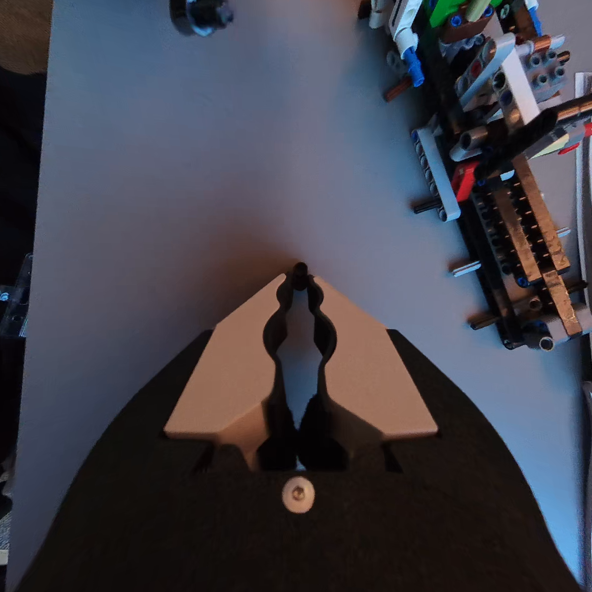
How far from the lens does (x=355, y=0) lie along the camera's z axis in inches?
6.52

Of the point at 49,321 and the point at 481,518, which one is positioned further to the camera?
the point at 49,321

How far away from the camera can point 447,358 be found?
0.153 meters

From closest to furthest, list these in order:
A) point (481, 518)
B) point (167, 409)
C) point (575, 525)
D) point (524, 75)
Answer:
point (481, 518)
point (167, 409)
point (524, 75)
point (575, 525)

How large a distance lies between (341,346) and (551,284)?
0.125 meters

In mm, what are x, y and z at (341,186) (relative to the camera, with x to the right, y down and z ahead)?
(27, -62, 159)

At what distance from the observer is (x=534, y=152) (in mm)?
111

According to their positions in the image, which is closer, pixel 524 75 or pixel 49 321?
pixel 524 75

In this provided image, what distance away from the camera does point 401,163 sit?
0.160m

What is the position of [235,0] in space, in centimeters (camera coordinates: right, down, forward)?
(-3.4, -16.8, 16.4)

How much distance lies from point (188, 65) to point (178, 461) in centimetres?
19.8

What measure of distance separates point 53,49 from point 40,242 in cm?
10.7

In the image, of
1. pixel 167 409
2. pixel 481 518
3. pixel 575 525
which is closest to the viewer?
pixel 481 518

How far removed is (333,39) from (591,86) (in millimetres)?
154

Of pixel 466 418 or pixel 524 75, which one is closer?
pixel 466 418

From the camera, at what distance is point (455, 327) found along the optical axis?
154 mm

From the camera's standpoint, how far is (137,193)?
0.514 feet

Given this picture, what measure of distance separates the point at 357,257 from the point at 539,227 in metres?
0.091

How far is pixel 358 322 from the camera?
0.098m

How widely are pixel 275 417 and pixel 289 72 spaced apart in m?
0.184

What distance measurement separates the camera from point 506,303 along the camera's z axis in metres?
0.148

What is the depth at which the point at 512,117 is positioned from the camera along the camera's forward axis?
11.7cm

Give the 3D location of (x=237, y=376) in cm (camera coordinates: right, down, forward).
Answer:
(-1.6, 2.3, 7.7)
